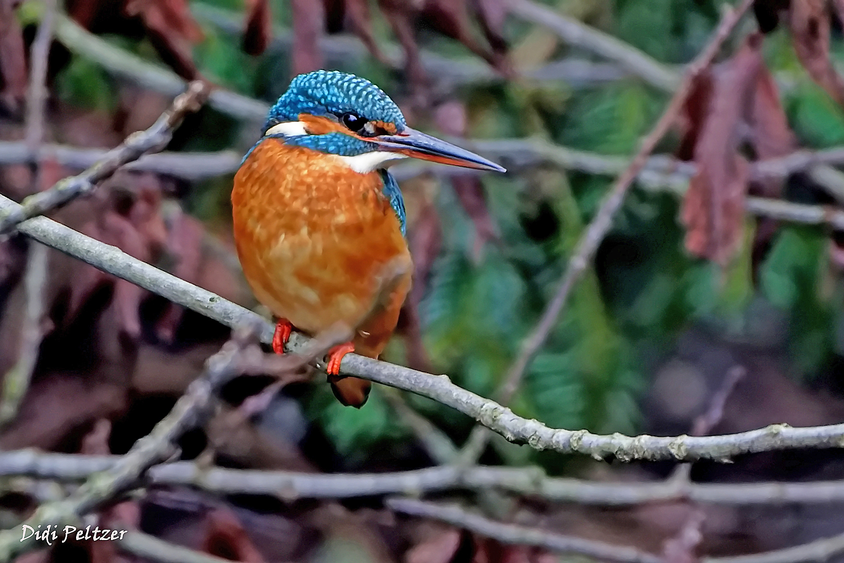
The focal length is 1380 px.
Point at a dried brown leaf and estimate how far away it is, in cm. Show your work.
Position in the image: (722, 160)
Opposite edges: (706, 257), (751, 35)
Size in the image = sqrt((751 - 706)^2 + (257 - 35)^2) = 227 px
True size: about 8.7 cm
Depth = focal length * true size / size in the image = 1380 * 8.7 / 227 = 52.9 cm
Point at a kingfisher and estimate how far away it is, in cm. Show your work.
Position in the image: (333, 215)
Opposite edges: (337, 73), (340, 402)
Size in the image = sqrt((340 - 337)^2 + (402 - 73)^2) = 329 px
True size: about 11.7 cm
Depth = focal length * true size / size in the image = 1380 * 11.7 / 329 = 49.1 cm
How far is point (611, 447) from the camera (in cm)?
37.8
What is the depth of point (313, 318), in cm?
49.0
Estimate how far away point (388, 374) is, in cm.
42.6
